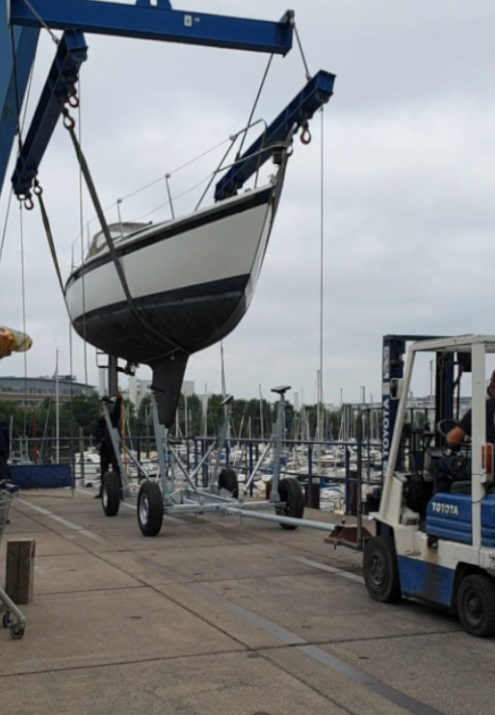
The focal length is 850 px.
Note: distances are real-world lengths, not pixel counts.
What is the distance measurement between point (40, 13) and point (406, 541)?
7.40m

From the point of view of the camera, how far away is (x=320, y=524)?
31.6 feet

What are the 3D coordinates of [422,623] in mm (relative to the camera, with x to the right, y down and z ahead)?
(1380, 2103, 6746)

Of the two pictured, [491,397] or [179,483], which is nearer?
[491,397]

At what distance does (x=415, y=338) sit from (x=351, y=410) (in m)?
17.9

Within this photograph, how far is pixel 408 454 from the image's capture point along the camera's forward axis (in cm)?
768

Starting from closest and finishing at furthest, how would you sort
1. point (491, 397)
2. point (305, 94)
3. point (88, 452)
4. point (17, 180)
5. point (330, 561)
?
point (491, 397) < point (330, 561) < point (305, 94) < point (17, 180) < point (88, 452)

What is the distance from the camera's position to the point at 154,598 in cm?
765

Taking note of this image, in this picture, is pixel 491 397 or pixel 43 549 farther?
pixel 43 549

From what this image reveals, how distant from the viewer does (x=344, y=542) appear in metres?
8.55

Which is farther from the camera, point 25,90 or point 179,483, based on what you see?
point 179,483

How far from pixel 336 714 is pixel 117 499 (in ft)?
30.4

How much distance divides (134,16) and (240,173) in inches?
152

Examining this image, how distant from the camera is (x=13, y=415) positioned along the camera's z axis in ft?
104

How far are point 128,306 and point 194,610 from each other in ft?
23.3

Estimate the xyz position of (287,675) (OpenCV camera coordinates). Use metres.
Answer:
(0.25, 2.01, 5.38)

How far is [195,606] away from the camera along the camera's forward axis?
288 inches

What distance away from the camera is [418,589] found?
6.95 meters

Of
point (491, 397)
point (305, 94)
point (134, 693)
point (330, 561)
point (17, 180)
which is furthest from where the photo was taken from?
point (17, 180)

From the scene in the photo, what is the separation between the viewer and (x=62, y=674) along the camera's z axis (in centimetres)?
543

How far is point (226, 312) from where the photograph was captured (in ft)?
41.2

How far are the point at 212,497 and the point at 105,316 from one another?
151 inches

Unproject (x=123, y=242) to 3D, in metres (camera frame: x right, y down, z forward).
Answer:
(-1.97, -1.83, 13.58)
